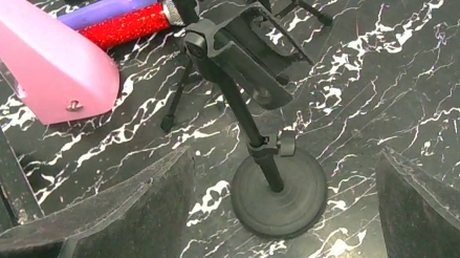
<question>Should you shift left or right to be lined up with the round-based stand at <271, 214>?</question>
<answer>left</answer>
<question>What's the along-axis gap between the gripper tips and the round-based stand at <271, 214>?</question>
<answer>12.4 centimetres</answer>
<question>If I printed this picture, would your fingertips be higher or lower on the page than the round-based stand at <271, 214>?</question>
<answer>higher</answer>
